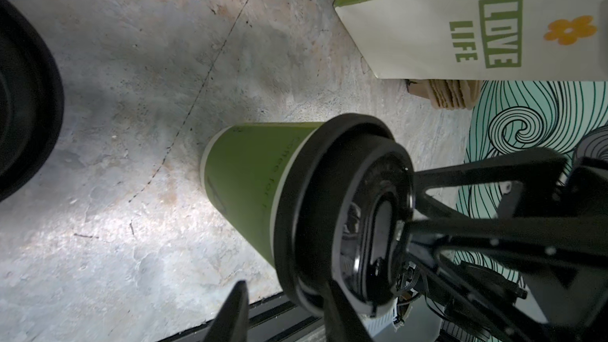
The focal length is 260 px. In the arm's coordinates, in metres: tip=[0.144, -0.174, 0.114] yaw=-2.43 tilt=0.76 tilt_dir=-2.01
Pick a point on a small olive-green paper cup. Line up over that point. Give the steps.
Small olive-green paper cup: pixel (251, 152)
Spot straight below the gripper: (173, 200)
Error right in the picture ≈ 0.018 m
Error up in the picture ≈ 0.038 m
Picture right, in the arm's axes = (cos(yaw), sin(yaw)) = (cos(-2.43), sin(-2.43)) = (-0.757, -0.653)
Picture up, in the arm's axes = (-sin(yaw), cos(yaw)) = (0.653, -0.757)
Move = error right × picture right + error up × picture up = 0.018 × (-0.757, -0.653) + 0.038 × (0.653, -0.757) = (0.011, -0.041) m
New position = tip + move = (0.144, -0.174) + (0.011, -0.041) = (0.155, -0.215) m
Length of the move = √(0.011² + (-0.041)²) = 0.042 m
Lined up to begin with (within 0.02 m)? 0.042 ≥ 0.02, so no
